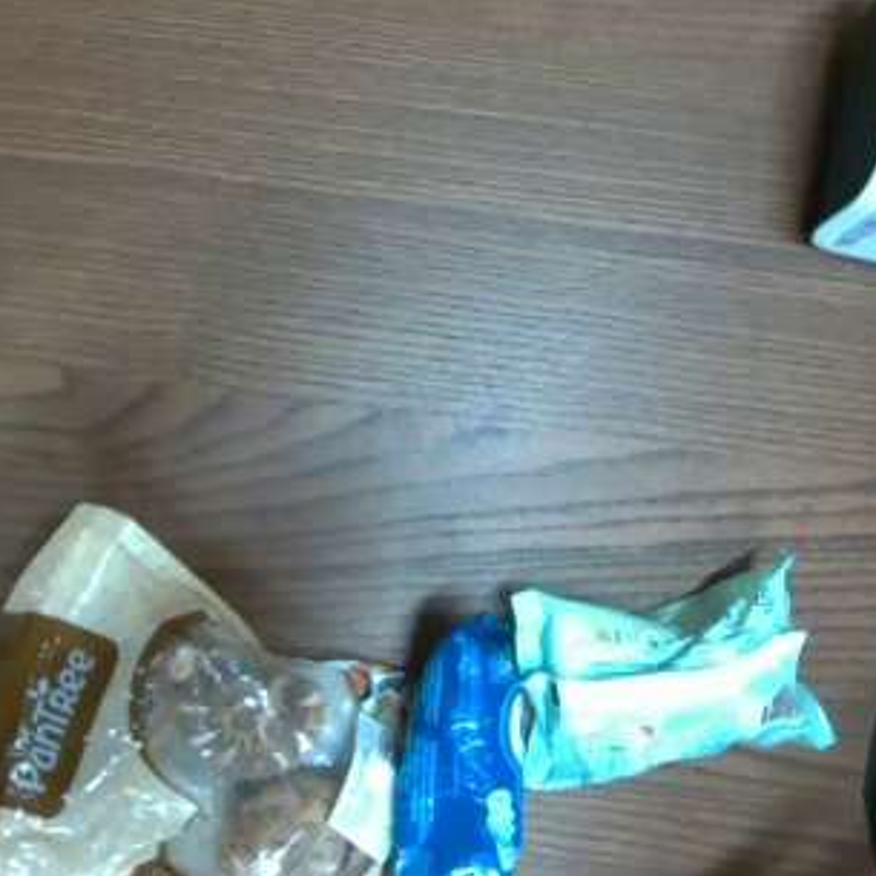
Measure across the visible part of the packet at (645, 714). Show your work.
True size ≈ 11.7 cm
Endpoints: (528, 733), (809, 689)
Apparent size = sqrt((809 - 528)^2 + (733 - 689)^2) = 284 px
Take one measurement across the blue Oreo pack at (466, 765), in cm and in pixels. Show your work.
True size ≈ 4.3 cm
Endpoints: (404, 764), (518, 767)
Apparent size = sqrt((518 - 404)^2 + (767 - 764)^2) = 114 px
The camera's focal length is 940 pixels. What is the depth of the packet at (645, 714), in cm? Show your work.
Depth = focal length * true size / apparent size = 940 * 11.7 / 284 = 38.7 cm
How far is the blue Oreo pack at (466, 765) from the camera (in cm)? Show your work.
Depth = focal length * true size / apparent size = 940 * 4.3 / 114 = 35.5 cm
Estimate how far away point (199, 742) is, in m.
0.351
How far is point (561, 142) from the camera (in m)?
0.410
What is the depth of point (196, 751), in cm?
35.0
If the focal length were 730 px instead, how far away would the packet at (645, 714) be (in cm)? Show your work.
Depth = focal length * true size / apparent size = 730 * 11.7 / 284 = 30.1 cm
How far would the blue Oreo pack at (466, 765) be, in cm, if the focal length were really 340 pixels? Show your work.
Depth = focal length * true size / apparent size = 340 * 4.3 / 114 = 12.8 cm
